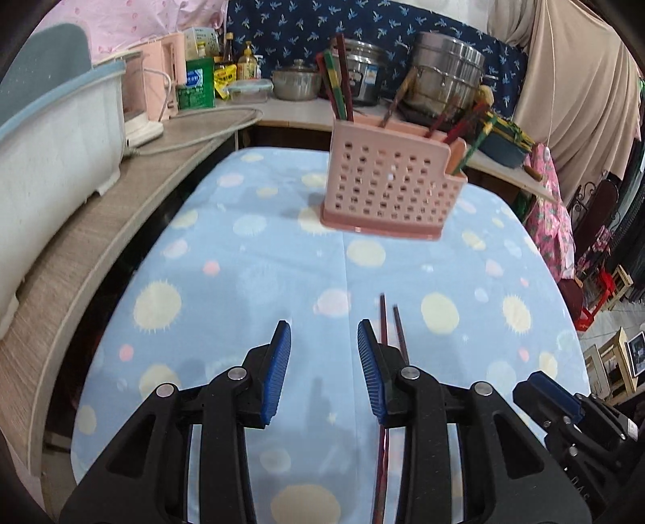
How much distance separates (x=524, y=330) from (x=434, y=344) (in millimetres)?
160

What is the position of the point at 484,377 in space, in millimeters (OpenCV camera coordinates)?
(176, 126, 207)

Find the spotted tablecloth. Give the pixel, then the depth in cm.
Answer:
[242, 266], 27.6 cm

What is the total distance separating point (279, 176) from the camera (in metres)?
0.42

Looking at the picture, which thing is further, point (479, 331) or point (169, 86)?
point (169, 86)

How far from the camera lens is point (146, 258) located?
0.27m

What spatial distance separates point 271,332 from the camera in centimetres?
22.8

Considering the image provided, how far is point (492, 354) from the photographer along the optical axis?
8.89 inches

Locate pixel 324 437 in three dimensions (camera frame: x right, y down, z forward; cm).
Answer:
(0.1, 14.4, 16.7)

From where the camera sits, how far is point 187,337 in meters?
0.21

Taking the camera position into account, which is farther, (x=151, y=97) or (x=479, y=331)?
(x=151, y=97)

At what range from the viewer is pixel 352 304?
25.8 cm

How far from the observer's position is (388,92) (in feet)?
3.19

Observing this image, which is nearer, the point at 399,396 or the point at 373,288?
the point at 399,396

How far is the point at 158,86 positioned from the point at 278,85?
1.423ft

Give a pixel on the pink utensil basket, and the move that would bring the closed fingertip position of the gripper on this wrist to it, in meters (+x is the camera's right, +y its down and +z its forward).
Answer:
(389,190), offset (0.082, -0.123, 0.161)

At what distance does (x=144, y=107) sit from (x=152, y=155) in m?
0.20

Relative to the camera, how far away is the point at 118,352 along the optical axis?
179 millimetres

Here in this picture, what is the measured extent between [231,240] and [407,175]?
0.23 meters
